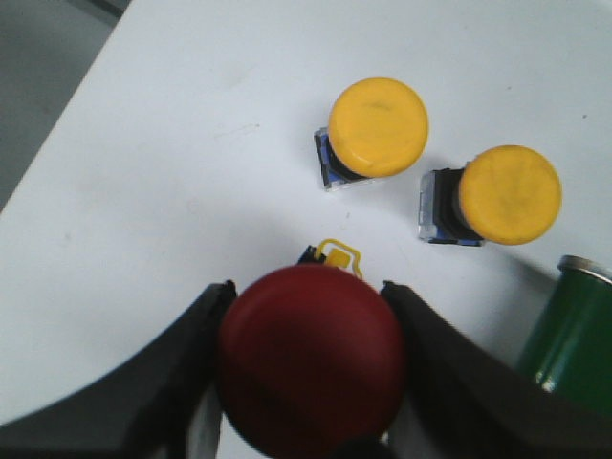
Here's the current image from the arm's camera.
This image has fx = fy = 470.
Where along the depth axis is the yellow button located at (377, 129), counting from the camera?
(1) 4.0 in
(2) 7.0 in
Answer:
(2)
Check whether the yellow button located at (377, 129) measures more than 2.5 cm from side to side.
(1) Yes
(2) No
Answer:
(1)
